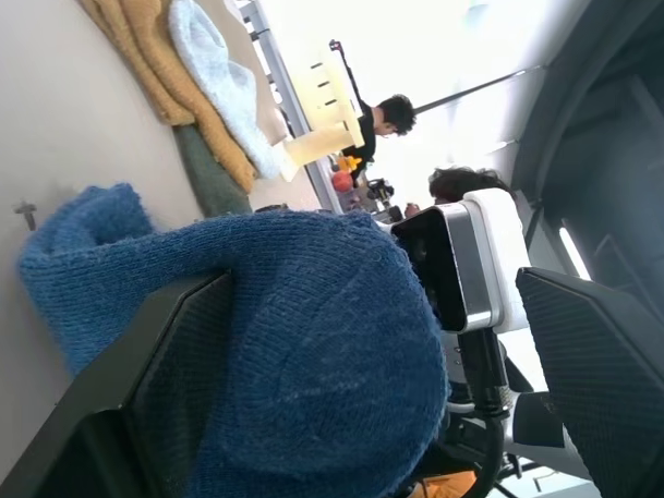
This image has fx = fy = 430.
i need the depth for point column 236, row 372 About 9.7 cm
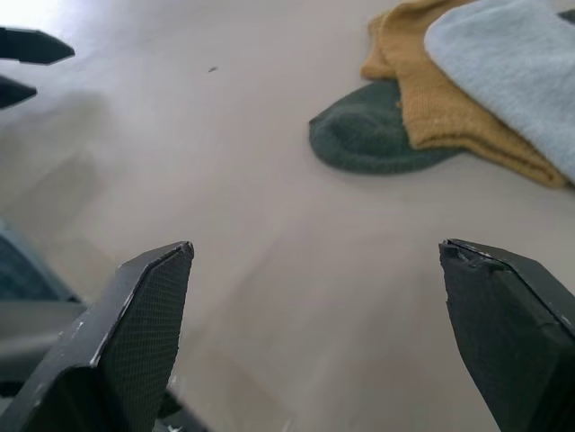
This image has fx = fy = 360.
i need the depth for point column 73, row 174 About 24.7 cm
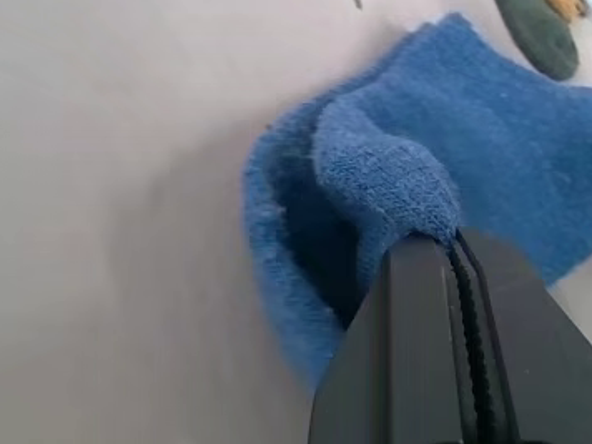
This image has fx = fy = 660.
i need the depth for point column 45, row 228 About 11.6 cm
